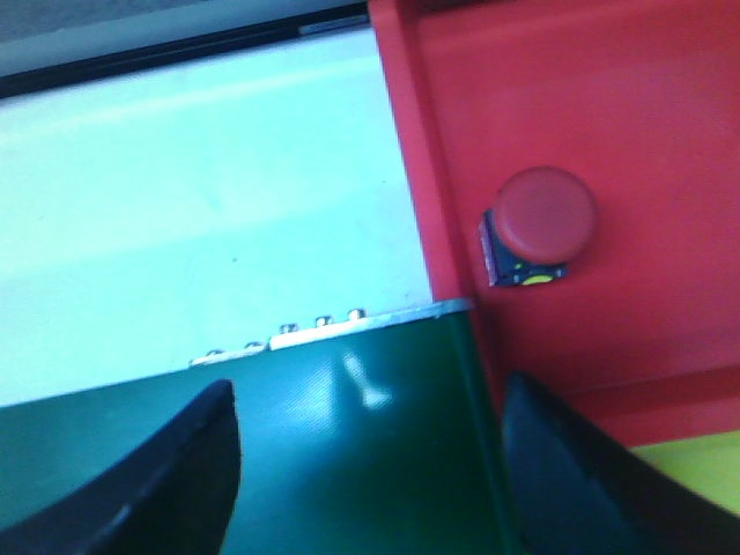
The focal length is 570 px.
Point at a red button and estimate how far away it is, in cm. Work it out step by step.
Position in the image: (544, 207)
Edges: (500, 190), (588, 240)
Size in the image = √((588 - 500)² + (240 - 190)²) = 101 px
Real size ≈ 3.7 cm
Distance from the camera = focal length · real size / size in the image = 570 · 3.7 / 101 = 20.9 cm
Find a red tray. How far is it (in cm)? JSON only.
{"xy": [613, 91], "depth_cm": 30.0}
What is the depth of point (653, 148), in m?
0.293
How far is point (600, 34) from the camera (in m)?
0.306
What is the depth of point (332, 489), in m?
0.208
